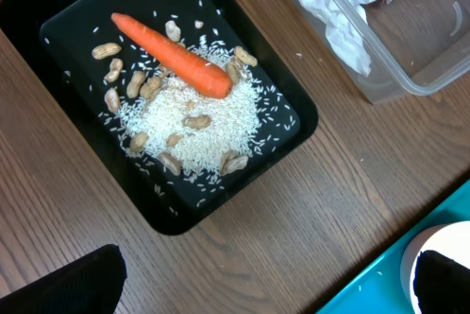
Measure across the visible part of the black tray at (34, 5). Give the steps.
Real size ≈ 19.2 cm
Edges: (77, 127), (237, 5)
Size in the image = √((237 − 77)² + (127 − 5)²) = 201 px
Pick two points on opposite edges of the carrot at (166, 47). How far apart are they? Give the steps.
Real size ≈ 13.1 cm
Edges: (121, 14), (228, 94)
Size in the image = √((228 − 121)² + (94 − 14)²) = 134 px
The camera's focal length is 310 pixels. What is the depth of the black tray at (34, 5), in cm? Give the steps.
Distance = focal length × real size / size in the image = 310 × 19.2 / 201 = 29.6 cm
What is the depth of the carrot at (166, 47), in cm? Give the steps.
Distance = focal length × real size / size in the image = 310 × 13.1 / 134 = 30.3 cm
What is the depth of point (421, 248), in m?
0.28
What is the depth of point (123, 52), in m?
0.31
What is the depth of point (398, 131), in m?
0.33
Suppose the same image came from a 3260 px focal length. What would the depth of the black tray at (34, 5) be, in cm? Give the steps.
Distance = focal length × real size / size in the image = 3260 × 19.2 / 201 = 311.4 cm
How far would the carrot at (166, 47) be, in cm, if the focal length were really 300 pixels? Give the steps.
Distance = focal length × real size / size in the image = 300 × 13.1 / 134 = 29.3 cm
